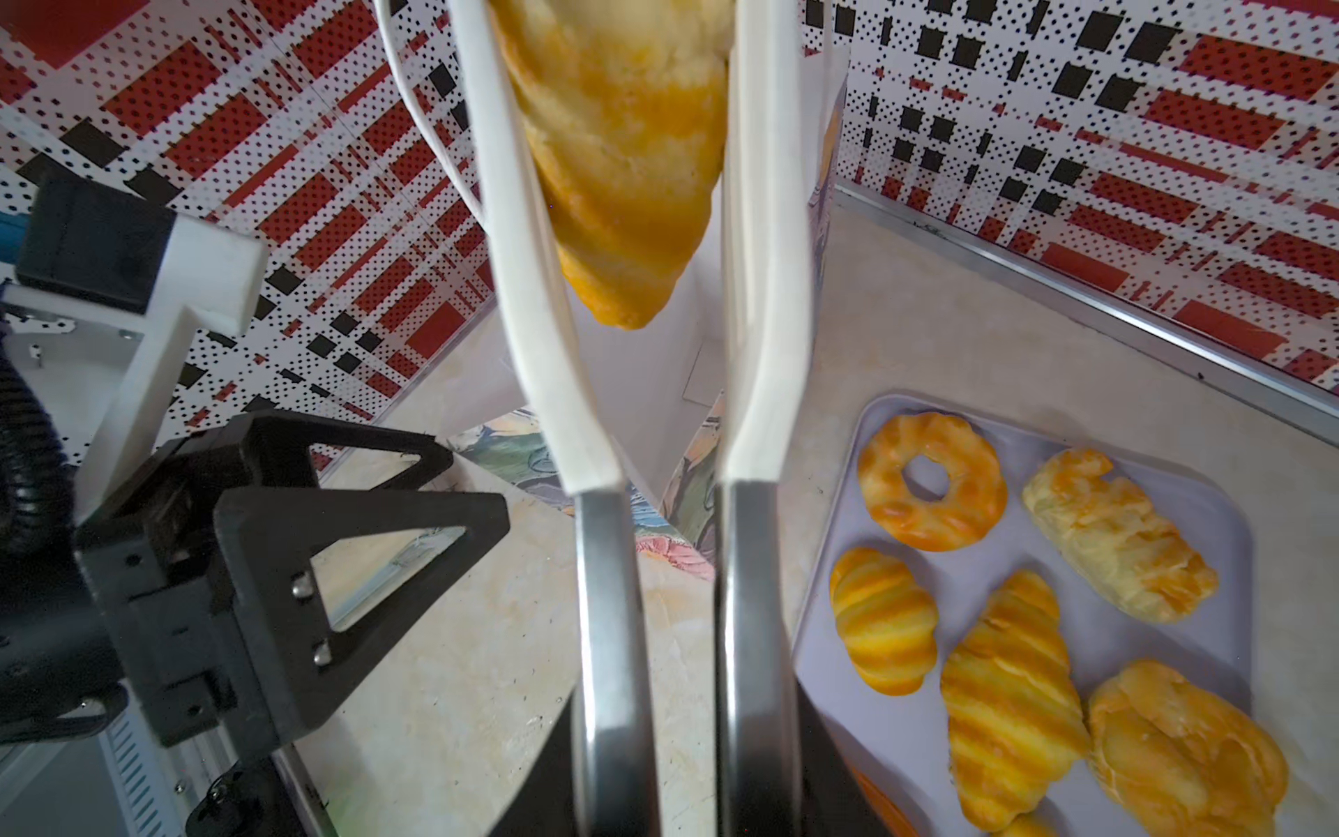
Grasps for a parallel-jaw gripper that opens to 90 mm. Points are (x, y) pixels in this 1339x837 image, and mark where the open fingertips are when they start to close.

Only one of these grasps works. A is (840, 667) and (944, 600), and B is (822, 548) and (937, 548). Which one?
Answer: A

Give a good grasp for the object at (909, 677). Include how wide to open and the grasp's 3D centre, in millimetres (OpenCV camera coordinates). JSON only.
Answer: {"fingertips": [[828, 646], [937, 588]], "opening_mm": 88, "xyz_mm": [147, 142, 340]}

